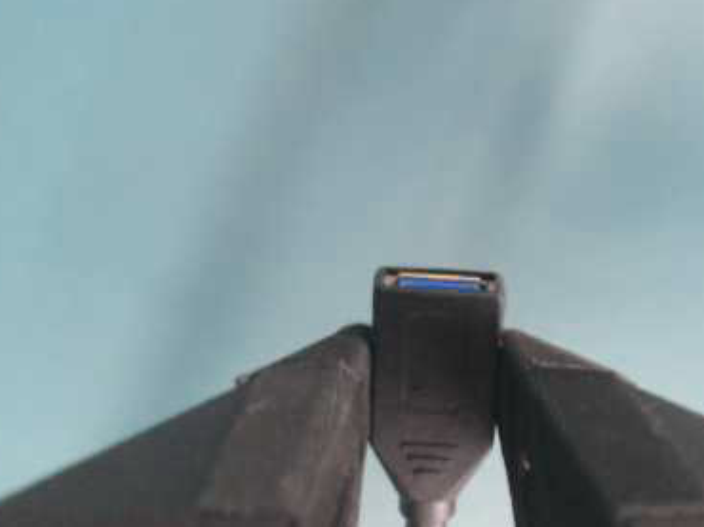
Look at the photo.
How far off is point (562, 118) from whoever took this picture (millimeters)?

349 millimeters.

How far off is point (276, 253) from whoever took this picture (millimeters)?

311 millimeters.

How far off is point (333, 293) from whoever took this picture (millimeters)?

319 millimeters.

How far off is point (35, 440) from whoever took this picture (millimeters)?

285 millimeters.

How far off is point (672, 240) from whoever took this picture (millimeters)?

370 millimeters.

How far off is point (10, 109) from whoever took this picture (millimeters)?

278 millimeters.

